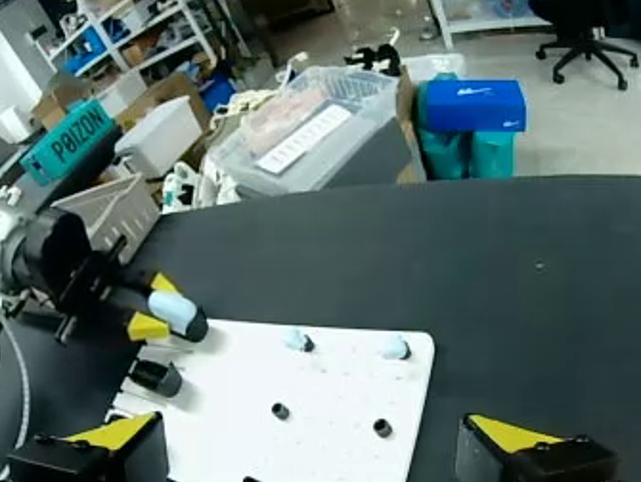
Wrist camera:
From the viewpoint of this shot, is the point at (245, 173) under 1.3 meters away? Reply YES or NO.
YES

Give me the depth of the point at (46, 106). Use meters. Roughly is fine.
The camera is 2.95 meters from the point at (46, 106).

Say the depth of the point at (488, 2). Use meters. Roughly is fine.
Somewhere near 2.41 meters.

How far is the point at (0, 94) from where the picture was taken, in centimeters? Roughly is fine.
Roughly 343 centimeters from the viewpoint.

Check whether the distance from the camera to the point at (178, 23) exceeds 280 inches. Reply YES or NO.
NO

